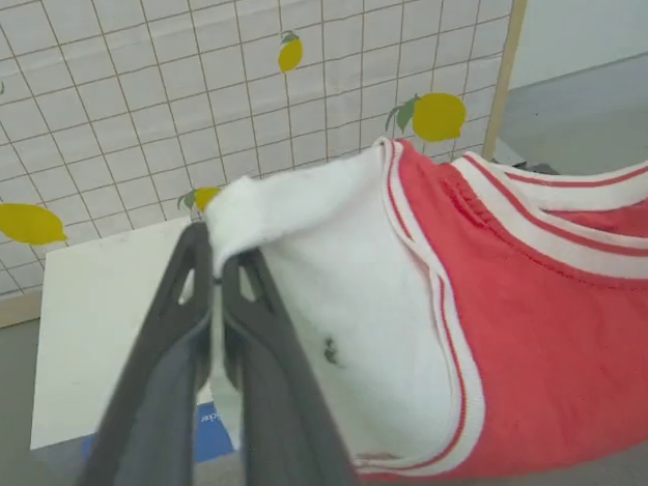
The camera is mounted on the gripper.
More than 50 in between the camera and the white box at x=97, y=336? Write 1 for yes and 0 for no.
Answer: 0
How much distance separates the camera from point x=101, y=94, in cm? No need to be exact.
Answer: Depth: 54 cm.
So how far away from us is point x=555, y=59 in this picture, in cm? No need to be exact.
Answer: Point x=555, y=59 sits about 103 cm away.
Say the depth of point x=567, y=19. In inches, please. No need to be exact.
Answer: Around 38 in.
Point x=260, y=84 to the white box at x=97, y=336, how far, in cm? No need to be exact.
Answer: About 37 cm, straight-line.
